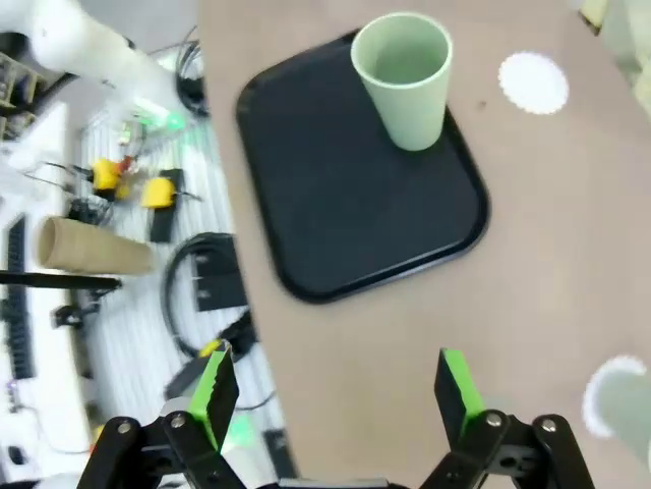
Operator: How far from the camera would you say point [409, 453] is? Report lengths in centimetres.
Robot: 38.3
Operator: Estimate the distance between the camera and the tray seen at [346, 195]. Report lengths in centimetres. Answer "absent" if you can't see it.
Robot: 44.2
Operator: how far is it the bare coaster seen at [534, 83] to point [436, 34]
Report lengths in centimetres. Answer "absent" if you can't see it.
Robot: 20.6
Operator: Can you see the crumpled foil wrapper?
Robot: no
